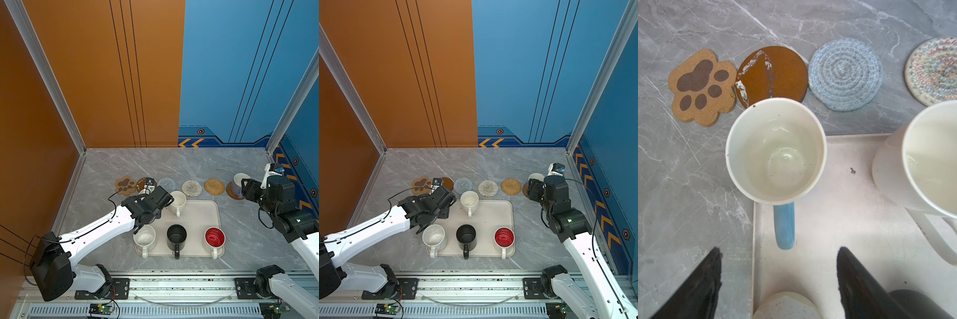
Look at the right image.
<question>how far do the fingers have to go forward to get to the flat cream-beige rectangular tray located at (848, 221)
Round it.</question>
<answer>0.10 m</answer>
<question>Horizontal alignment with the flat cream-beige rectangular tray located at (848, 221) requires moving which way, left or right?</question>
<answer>right</answer>
